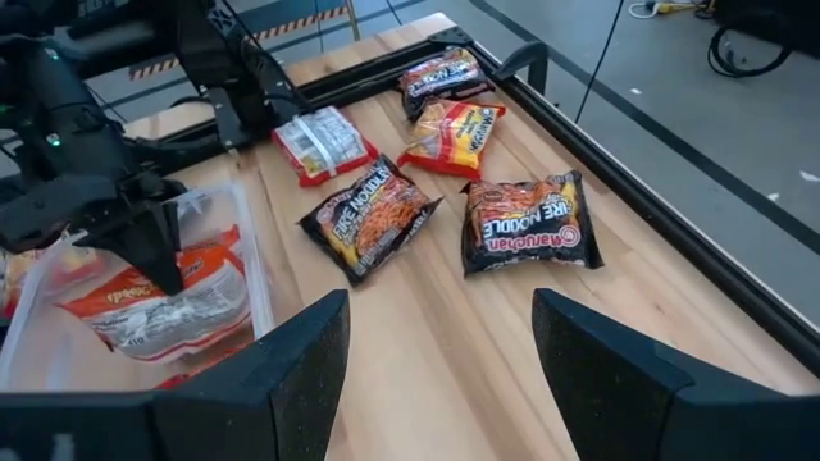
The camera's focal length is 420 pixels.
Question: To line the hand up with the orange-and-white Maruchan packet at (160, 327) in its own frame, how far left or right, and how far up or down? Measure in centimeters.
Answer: 21.4 to the left, 13.7 down

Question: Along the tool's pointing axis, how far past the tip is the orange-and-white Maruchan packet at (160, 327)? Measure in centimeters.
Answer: 19.6

